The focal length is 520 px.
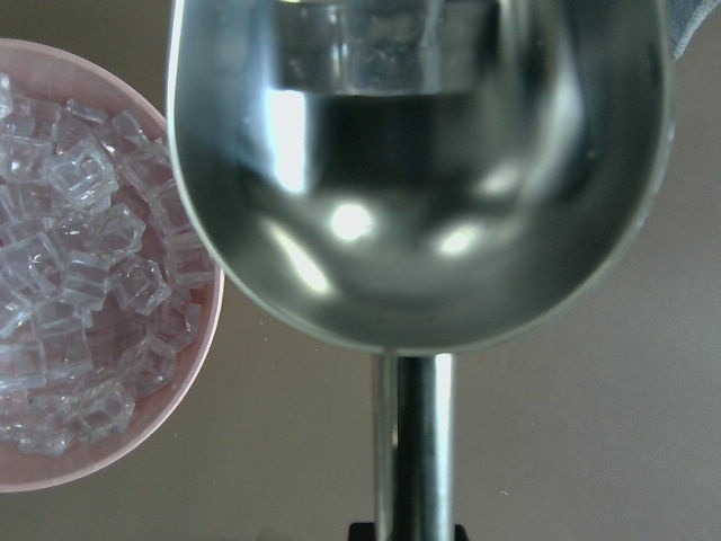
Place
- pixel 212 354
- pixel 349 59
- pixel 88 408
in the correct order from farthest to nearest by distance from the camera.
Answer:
pixel 212 354, pixel 88 408, pixel 349 59

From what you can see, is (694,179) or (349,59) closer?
(349,59)

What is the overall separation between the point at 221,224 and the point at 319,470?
10.35 inches

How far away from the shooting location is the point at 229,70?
0.111 meters

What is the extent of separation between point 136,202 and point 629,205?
0.759 feet

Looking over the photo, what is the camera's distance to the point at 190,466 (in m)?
0.332

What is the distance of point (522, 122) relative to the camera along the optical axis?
121mm

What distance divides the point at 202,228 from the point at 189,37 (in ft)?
0.126

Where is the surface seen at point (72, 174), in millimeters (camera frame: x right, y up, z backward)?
(-147, 48, -265)

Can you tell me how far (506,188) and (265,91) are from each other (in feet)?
0.194

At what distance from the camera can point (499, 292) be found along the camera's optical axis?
0.389 ft

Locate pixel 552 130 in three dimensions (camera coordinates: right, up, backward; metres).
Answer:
(0.044, 0.032, -0.120)

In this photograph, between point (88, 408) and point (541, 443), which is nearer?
point (88, 408)

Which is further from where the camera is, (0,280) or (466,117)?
(0,280)

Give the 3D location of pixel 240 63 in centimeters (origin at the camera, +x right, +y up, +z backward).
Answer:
(-2.6, 4.4, -11.2)

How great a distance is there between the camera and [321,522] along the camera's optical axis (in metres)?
0.337

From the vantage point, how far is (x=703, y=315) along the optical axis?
0.339m

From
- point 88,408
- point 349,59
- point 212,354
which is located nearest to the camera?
point 349,59

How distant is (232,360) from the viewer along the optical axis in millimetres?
330

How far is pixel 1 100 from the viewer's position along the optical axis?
0.257 meters

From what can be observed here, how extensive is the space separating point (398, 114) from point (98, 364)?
226 mm

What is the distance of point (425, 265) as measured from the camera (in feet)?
0.394

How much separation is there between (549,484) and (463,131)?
296 mm
